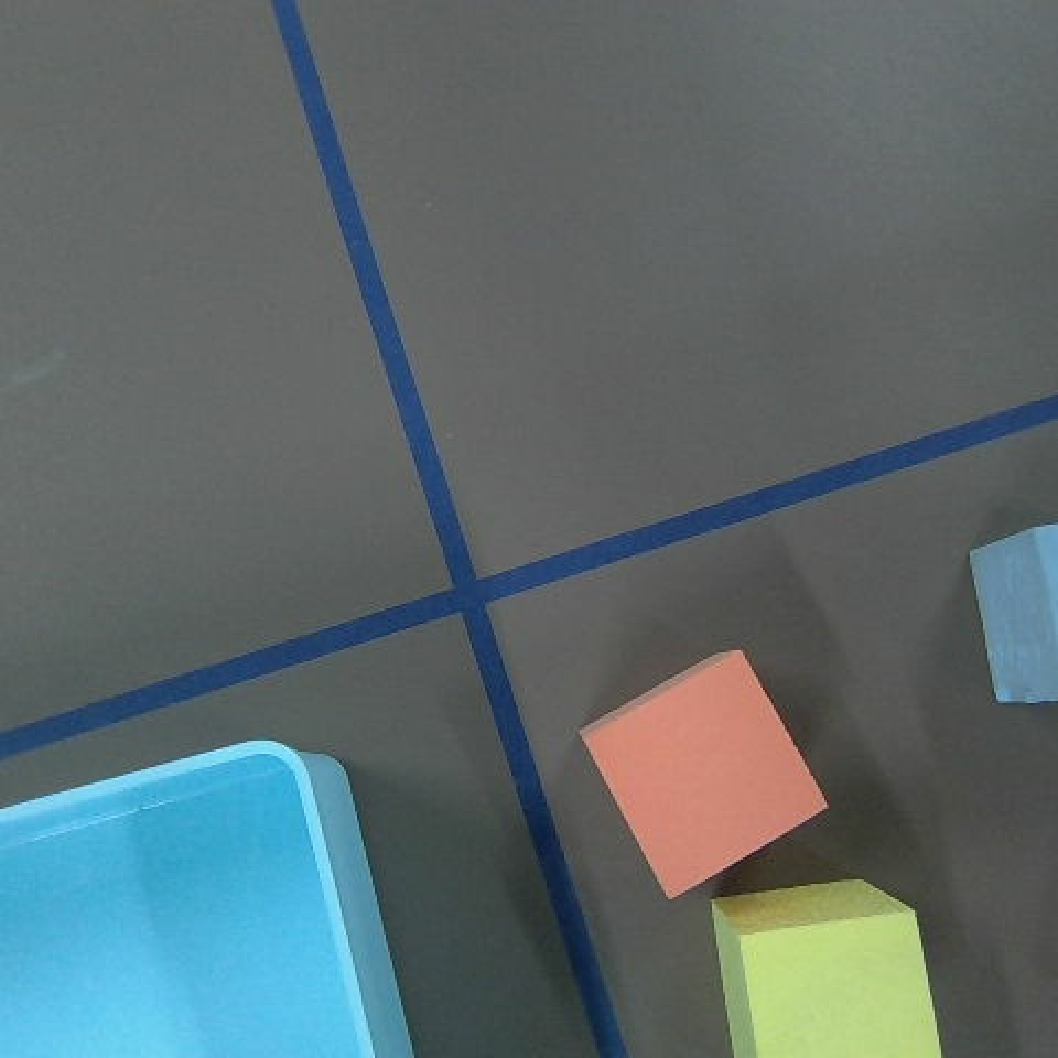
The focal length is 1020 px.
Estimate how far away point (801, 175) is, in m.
0.438
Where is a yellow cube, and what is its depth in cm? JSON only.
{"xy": [823, 970], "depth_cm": 33.2}
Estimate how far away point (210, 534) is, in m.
0.410
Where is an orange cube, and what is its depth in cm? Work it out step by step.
Location: (704, 772)
Edge pixels: (655, 686), (750, 855)
Size in pixels = sqrt((750 - 655)**2 + (855 - 686)**2) = 194 px
Physical size ~ 6.4 cm
Distance = focal length * physical size / size in pixels = 1020 * 6.4 / 194 = 33.6 cm
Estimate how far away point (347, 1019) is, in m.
0.384
